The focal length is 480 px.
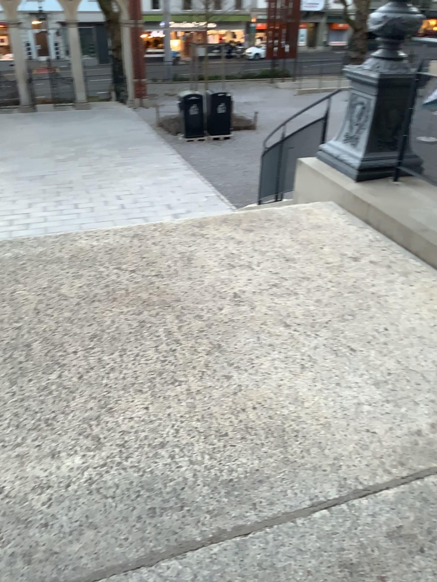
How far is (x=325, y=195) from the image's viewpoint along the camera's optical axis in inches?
155

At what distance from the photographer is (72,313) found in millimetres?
2465

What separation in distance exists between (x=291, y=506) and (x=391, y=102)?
10.2ft

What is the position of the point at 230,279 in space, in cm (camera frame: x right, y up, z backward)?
(7, 3, -279)

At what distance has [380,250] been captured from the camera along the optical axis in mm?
3150

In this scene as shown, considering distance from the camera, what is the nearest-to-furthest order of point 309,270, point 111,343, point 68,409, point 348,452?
1. point 348,452
2. point 68,409
3. point 111,343
4. point 309,270

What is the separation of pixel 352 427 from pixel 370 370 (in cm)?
36

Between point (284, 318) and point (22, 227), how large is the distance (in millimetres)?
2105

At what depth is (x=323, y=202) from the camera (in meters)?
3.93

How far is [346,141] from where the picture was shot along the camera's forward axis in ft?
13.2

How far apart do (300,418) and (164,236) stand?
181 centimetres

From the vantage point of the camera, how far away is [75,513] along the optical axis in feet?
4.92

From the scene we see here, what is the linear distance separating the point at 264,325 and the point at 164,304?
0.55 meters

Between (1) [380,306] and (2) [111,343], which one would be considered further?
(1) [380,306]

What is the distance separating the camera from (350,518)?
58.8 inches

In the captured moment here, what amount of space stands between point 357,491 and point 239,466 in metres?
0.40

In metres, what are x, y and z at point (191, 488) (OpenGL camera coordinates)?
(-0.09, -0.67, -1.58)

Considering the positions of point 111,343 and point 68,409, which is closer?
point 68,409

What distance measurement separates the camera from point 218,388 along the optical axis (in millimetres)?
1991

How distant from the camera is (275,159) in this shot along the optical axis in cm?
441

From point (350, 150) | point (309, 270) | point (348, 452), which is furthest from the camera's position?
point (350, 150)

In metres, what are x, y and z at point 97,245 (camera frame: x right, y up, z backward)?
(-0.79, 0.26, -3.18)
